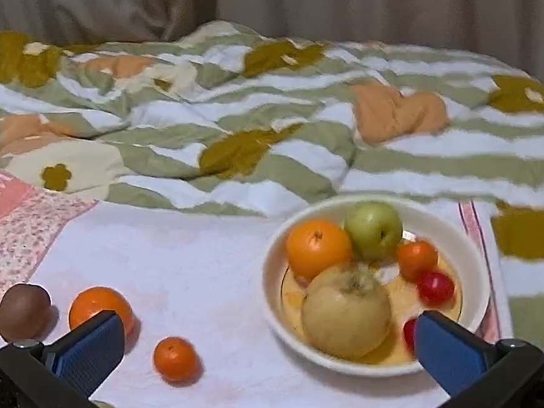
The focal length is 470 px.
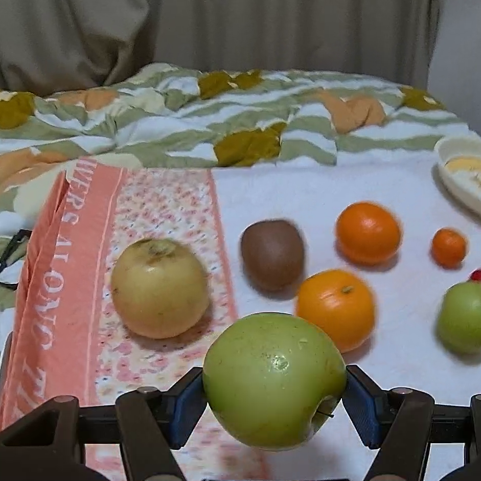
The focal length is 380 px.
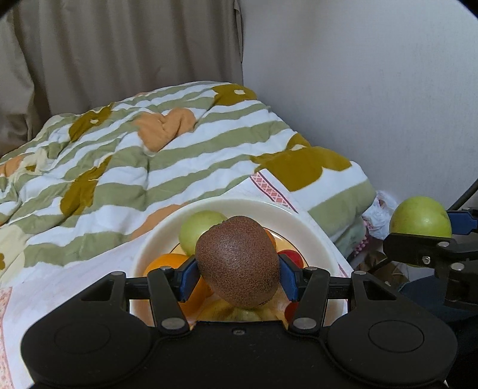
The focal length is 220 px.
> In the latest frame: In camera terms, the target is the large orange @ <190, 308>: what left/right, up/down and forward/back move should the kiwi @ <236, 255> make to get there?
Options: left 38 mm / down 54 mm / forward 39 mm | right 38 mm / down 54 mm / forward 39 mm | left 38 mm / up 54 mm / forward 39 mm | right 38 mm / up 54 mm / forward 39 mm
left 38 mm / down 54 mm / forward 39 mm
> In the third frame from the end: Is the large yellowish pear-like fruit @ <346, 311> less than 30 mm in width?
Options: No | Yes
No
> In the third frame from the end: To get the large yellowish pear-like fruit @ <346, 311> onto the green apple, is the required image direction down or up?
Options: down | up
up
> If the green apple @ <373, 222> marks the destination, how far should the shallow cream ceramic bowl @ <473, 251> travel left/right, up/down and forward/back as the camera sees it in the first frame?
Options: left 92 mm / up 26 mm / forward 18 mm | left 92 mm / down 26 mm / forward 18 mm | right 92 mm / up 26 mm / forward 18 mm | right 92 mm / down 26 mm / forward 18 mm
left 92 mm / up 26 mm / forward 18 mm
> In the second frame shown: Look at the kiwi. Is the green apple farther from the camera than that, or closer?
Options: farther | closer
closer
